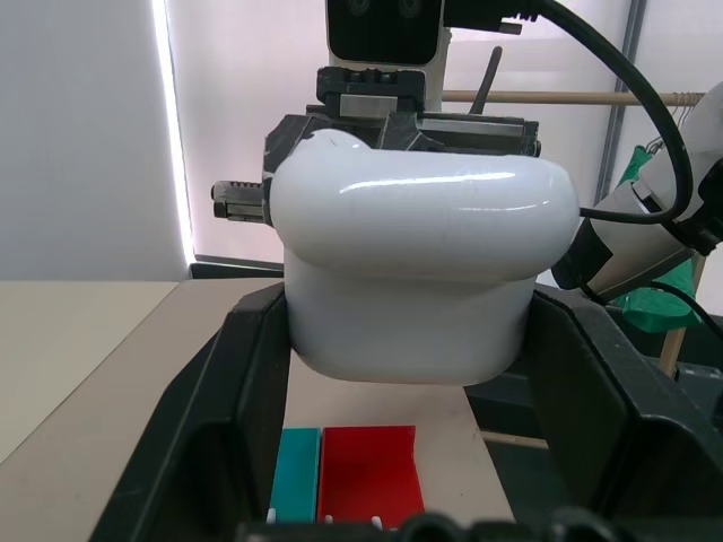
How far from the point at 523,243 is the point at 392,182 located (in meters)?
0.023

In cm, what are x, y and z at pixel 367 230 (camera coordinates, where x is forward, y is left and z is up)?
(7.1, -0.1, 0.7)

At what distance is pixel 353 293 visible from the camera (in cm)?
8.5

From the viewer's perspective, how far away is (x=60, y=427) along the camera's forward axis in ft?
1.204

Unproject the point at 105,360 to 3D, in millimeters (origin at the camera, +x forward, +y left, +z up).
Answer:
(465, 270, -92)

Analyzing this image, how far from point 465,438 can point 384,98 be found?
0.261m

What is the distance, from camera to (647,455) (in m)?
0.061

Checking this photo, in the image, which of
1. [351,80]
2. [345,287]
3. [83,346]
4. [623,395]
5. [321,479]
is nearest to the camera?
[623,395]

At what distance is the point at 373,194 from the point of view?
0.070 metres

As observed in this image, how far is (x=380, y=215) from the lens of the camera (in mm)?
70

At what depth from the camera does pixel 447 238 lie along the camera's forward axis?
70mm

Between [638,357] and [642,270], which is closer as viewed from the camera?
[638,357]

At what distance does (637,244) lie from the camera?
0.297 m

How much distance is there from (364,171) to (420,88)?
0.093 meters

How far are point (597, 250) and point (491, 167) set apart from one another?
28.7 cm

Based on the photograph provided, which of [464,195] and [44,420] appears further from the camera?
[44,420]

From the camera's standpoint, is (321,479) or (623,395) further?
(321,479)

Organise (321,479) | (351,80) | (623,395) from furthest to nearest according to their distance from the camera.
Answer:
(321,479) → (351,80) → (623,395)

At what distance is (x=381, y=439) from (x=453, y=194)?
284 mm

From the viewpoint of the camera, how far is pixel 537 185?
71mm

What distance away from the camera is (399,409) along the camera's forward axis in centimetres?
35.8

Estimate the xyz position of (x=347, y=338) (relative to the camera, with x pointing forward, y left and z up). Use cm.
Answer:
(9.0, 0.3, -1.3)

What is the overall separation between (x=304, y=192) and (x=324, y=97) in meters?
0.100
